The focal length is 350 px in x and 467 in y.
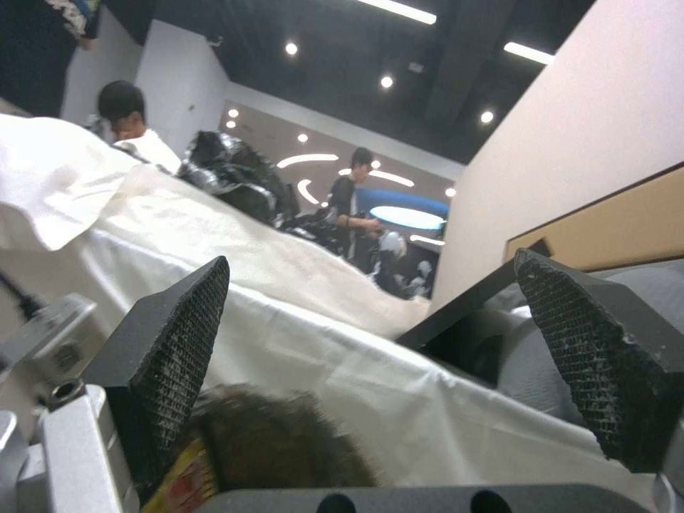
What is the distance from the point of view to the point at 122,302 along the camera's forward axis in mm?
504

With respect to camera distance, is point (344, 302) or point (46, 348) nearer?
point (46, 348)

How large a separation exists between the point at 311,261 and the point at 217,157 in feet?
1.02

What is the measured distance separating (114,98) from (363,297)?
1.58 m

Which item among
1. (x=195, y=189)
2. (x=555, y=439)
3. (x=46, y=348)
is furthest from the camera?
(x=195, y=189)

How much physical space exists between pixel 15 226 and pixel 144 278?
15.2cm

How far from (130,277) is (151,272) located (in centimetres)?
3.1

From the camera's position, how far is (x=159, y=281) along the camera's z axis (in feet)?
1.68

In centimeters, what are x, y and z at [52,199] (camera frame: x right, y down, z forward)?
(-43.5, -6.3, 51.1)

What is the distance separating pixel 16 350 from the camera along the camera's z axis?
0.20 meters

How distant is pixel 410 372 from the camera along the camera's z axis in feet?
1.54

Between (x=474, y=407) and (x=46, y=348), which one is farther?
(x=474, y=407)

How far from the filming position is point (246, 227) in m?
0.77

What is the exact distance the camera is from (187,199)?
27.55 inches

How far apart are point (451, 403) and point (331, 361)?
166 millimetres

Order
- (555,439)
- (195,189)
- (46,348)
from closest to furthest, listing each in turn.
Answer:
(46,348) < (555,439) < (195,189)

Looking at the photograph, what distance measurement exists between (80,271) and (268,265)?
0.34 m

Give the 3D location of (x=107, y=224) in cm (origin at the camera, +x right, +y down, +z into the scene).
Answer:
(-38.8, -3.9, 56.3)

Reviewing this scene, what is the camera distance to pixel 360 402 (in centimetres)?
46.5

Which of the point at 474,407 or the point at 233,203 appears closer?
the point at 474,407

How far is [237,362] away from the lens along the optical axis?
48.8cm

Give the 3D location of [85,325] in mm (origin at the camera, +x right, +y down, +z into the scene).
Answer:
(-166, 34, 219)

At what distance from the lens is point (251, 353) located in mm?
488
